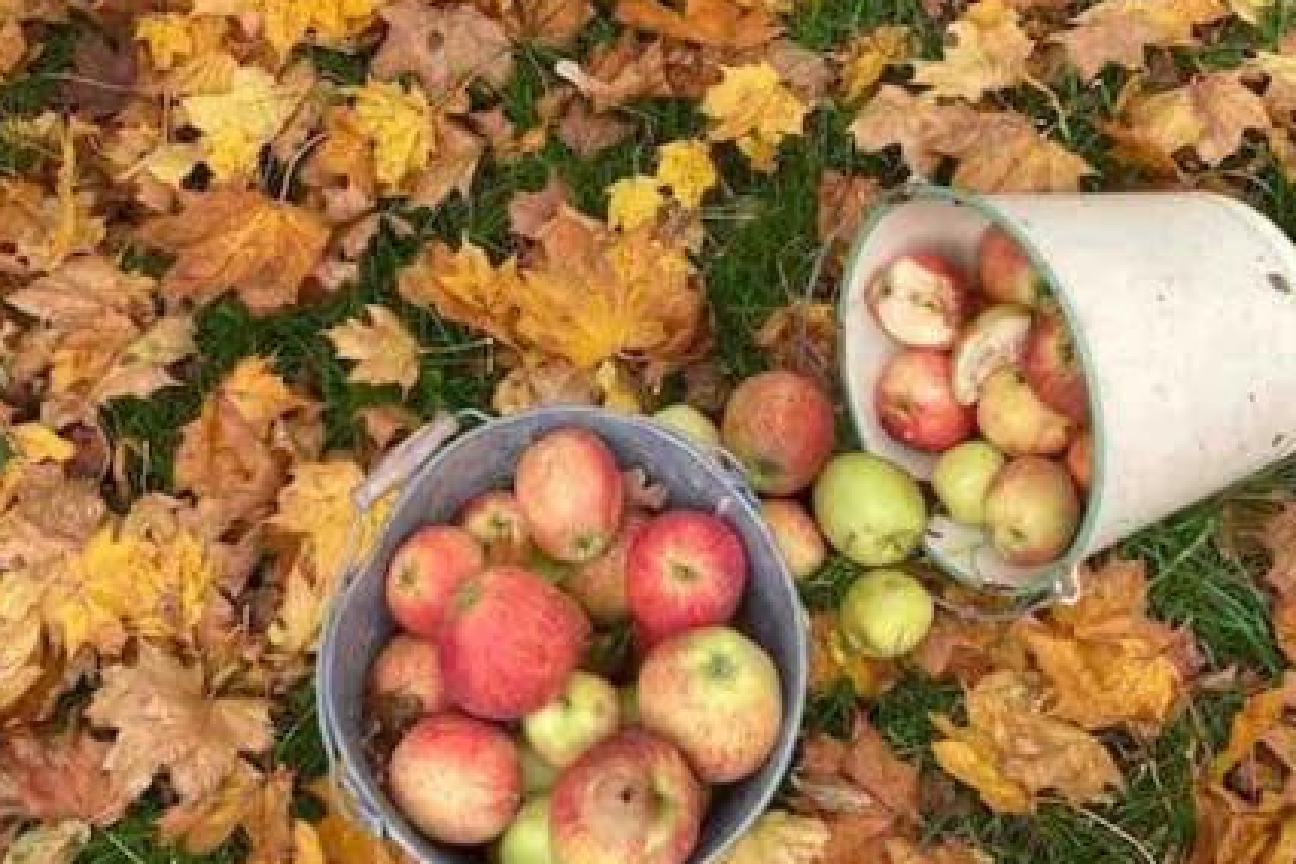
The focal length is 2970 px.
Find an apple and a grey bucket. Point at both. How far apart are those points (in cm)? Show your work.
Apple: at (713, 701), depth ≈ 155.4 cm
Grey bucket: at (436, 500), depth ≈ 167.5 cm
Difference in the image plane ≈ 17.4 cm
Depth difference = 167.5 - 155.4 = 12.1 cm
Straight-line distance = √(difference in the image plane² + depth difference²) = √(17.4² + 12.1²) = 21.2 cm
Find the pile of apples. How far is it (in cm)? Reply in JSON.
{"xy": [573, 676], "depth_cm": 160.8}
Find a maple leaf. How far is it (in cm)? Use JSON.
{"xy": [238, 247], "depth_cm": 186.1}
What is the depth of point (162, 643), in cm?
175.0
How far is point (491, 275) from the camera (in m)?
1.850
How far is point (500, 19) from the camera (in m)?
1.956
